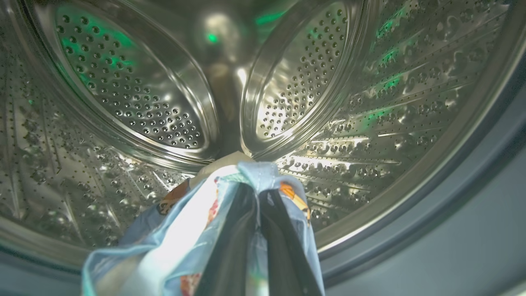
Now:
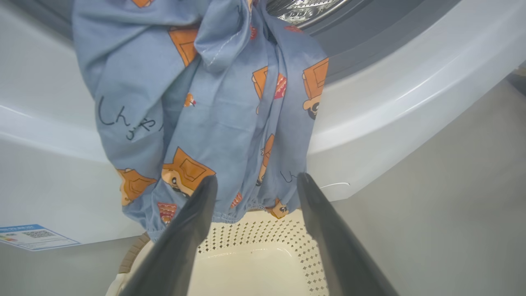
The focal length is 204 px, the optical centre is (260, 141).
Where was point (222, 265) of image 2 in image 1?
out of view
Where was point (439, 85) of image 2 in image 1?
out of view
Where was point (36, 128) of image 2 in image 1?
out of view
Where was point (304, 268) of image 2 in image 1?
out of view
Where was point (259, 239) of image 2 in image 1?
out of view
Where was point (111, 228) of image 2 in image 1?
out of view
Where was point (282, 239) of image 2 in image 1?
out of view
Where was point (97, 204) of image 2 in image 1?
out of view
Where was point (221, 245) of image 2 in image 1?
out of view
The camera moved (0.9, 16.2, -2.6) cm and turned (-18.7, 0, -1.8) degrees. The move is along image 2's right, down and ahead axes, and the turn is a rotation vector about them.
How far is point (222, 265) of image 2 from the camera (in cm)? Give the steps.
In image 1: out of view, so can't triangulate
Depth ≈ 34.4 cm
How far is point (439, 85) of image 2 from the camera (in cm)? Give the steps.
In image 1: out of view, so can't triangulate
Depth ≈ 20.8 cm
